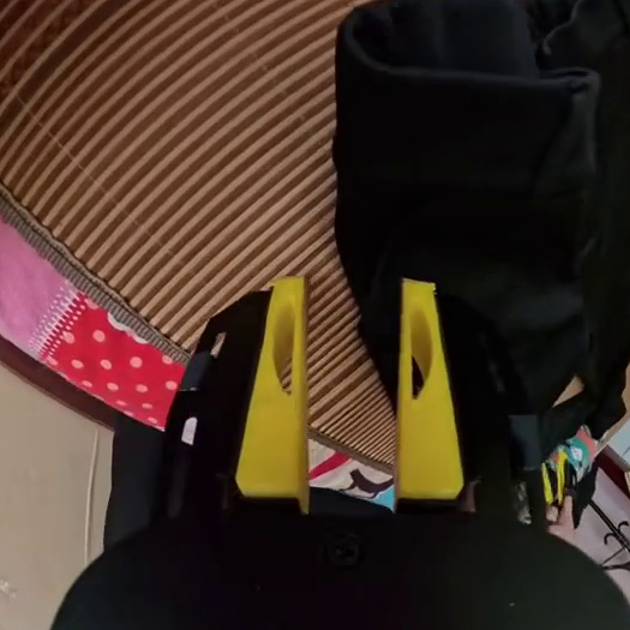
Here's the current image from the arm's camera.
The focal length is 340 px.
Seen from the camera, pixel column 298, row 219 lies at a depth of 6.5 inches.
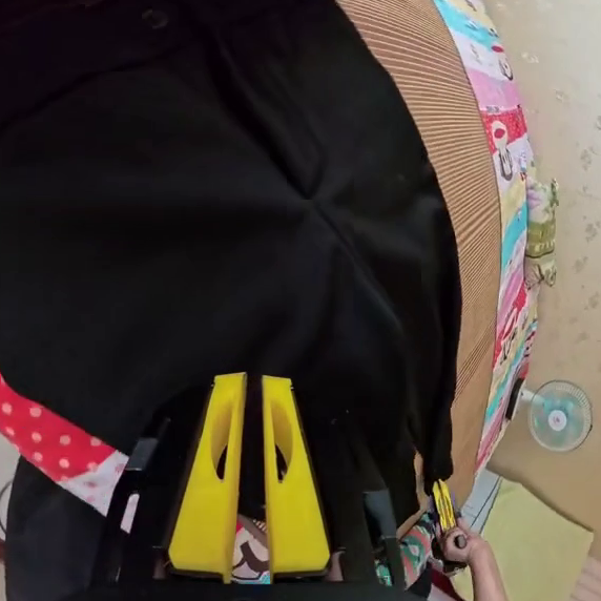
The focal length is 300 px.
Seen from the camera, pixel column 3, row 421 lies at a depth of 4.4 inches.
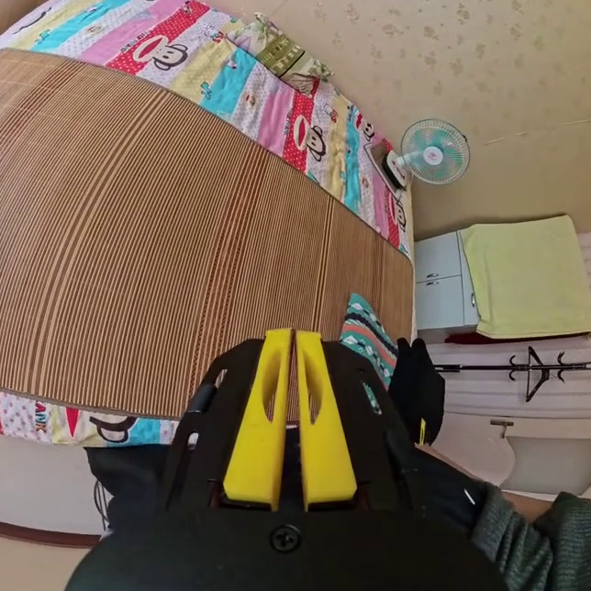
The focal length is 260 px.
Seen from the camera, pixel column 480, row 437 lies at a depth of 56.0 inches.
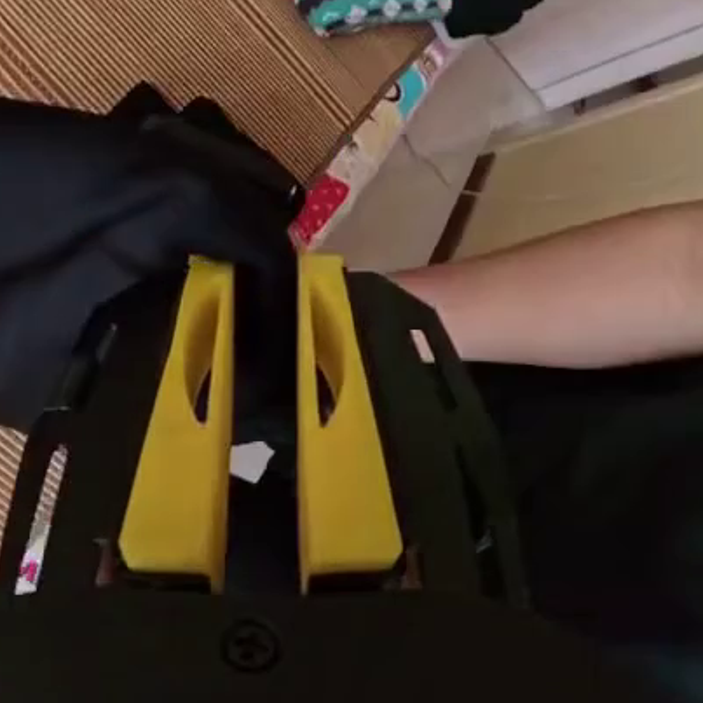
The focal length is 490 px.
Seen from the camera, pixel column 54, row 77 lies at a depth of 13.6 inches.
